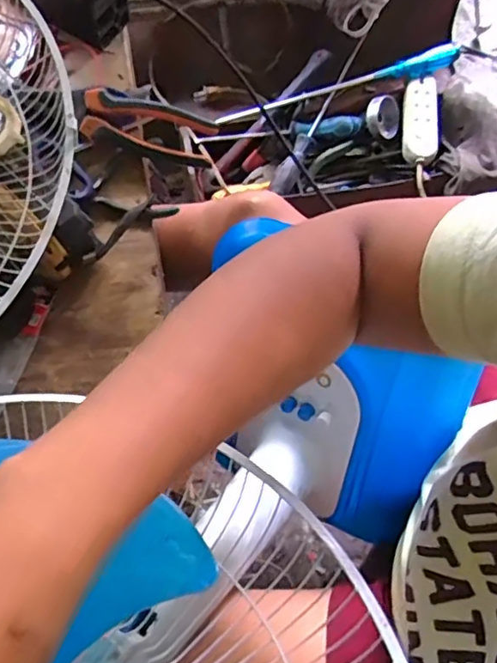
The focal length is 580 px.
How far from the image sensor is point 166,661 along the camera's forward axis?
1.088 feet

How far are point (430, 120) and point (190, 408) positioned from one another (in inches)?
29.30

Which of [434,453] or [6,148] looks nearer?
[6,148]

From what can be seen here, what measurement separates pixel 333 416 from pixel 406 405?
0.066m

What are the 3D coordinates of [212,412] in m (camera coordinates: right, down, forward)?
(-0.015, 0.033, 0.239)

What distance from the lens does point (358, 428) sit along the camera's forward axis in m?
0.531

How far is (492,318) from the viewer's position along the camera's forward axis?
0.264 metres

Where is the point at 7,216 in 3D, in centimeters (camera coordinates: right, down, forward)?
(-19.6, -9.3, 46.6)

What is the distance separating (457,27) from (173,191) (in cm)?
68.5

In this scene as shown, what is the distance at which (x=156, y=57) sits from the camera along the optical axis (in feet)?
2.809

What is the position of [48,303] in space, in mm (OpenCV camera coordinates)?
(-184, -26, 527)

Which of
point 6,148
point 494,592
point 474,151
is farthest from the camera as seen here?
point 474,151

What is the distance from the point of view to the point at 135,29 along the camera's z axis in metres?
0.822

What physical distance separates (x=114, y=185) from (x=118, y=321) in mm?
146

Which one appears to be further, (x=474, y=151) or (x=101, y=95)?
(x=474, y=151)

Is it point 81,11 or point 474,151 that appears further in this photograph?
point 474,151

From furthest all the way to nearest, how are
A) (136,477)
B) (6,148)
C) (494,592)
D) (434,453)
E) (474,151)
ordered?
(474,151) → (434,453) → (6,148) → (494,592) → (136,477)

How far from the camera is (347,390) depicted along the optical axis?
512mm

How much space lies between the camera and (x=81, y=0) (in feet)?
1.839

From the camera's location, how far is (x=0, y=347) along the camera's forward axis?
505 millimetres

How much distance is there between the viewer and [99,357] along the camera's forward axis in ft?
1.681

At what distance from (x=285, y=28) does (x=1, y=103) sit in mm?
527

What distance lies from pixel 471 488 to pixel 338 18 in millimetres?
822
